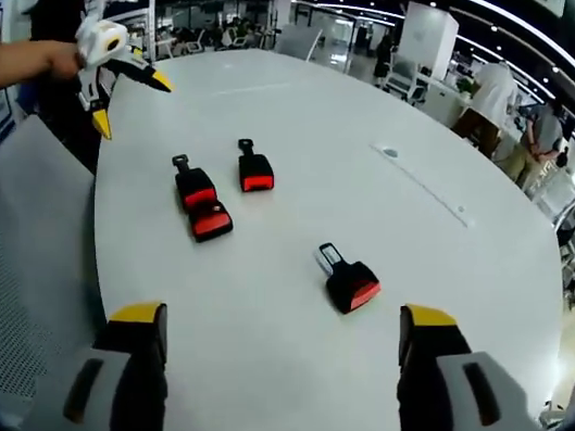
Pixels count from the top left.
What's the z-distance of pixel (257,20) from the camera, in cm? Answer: about 410.4cm
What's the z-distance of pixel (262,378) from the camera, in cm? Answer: about 18.1cm
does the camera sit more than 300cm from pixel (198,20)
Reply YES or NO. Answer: YES
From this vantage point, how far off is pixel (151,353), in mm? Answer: about 69mm
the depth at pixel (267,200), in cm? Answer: about 34.1cm
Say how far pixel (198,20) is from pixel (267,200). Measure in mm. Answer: about 6144mm
